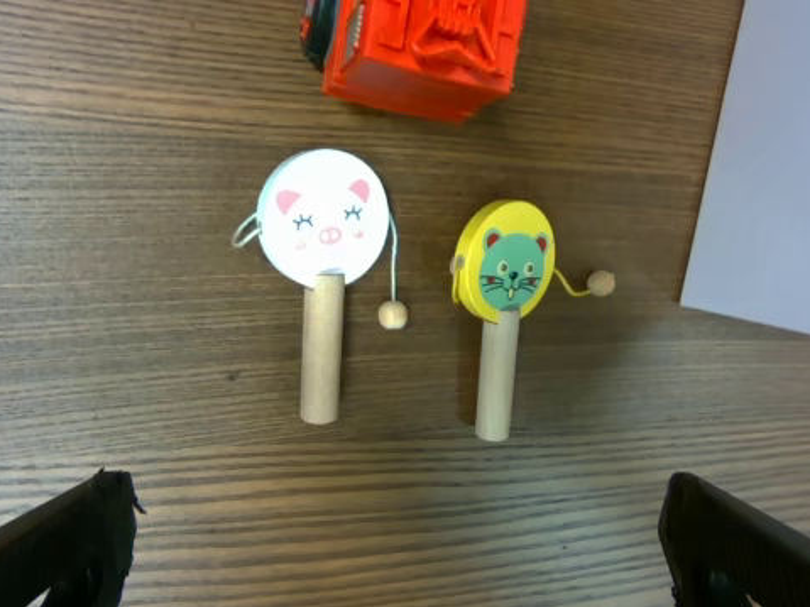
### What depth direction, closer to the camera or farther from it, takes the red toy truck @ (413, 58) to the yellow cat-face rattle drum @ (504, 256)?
Farther

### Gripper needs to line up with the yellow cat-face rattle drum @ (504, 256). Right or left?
Right

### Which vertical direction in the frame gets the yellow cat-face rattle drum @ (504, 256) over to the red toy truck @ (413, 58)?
Up

